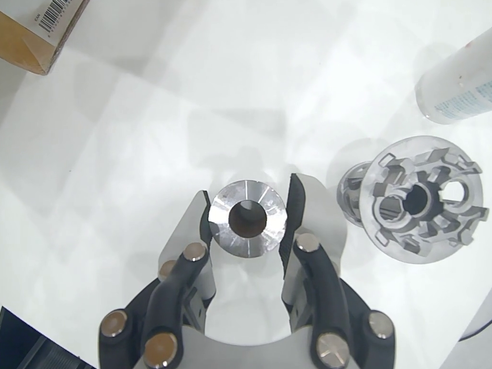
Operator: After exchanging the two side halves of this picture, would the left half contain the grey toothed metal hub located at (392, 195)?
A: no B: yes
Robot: B
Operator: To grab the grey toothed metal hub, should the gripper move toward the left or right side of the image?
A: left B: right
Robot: B
